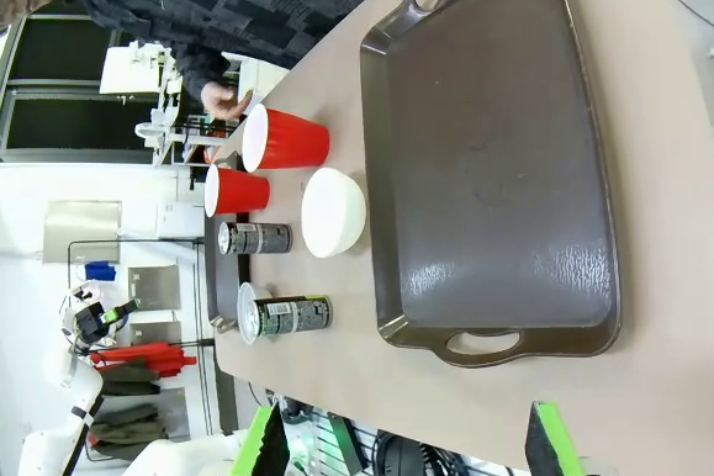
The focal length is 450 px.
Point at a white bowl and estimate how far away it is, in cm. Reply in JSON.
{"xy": [333, 204], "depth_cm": 53.0}
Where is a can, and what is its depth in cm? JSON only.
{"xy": [239, 237], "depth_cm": 67.3}
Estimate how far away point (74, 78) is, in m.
3.044
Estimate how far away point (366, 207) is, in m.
0.548
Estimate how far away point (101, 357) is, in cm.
348.5
